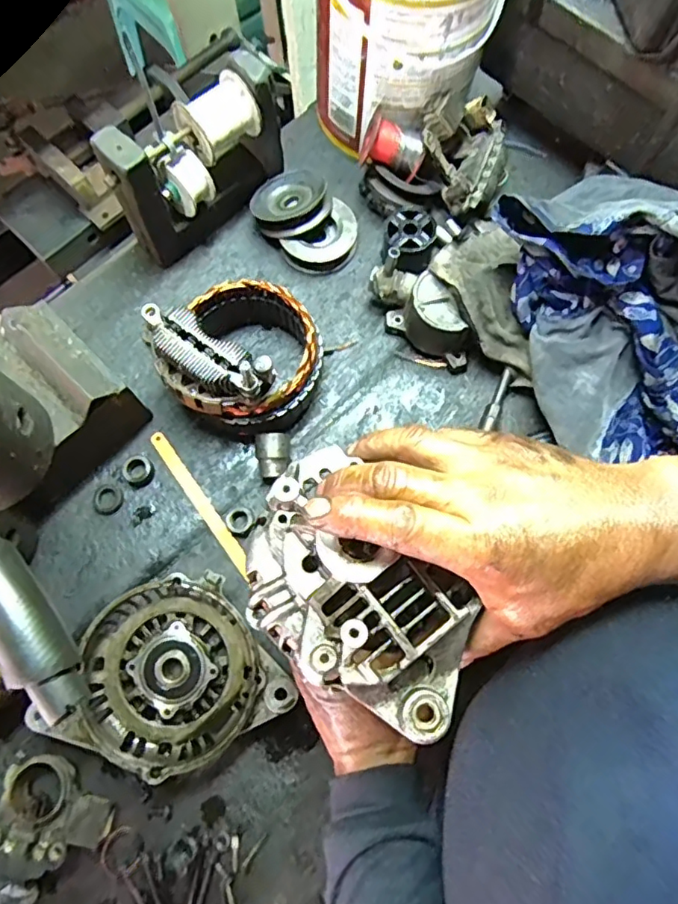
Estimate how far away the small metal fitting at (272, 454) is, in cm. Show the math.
Endpoints: (269, 432), (269, 483)
Real size ≈ 4.5 cm
Size in pixels = 483 − 432 = 51 px
Focal length ≈ 560 px
Depth = focal length × real size ÷ size in pixels = 560 × 4.5 ÷ 51 = 49.4 cm
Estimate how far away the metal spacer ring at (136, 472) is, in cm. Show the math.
Endpoints: (138, 455), (138, 488)
Real size ≈ 3.0 cm
Size in pixels = 488 − 455 = 33 px
Depth = focal length × real size ÷ size in pixels = 560 × 3.0 ÷ 33 = 50.9 cm
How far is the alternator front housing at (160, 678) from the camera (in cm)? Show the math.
Endpoints: (34, 733), (229, 601)
Real size ≈ 18.8 cm
Size in pixels = √((229 − 34)² + (733 − 601)²) = 235 px
Depth = focal length × real size ÷ size in pixels = 560 × 18.8 ÷ 235 = 44.8 cm
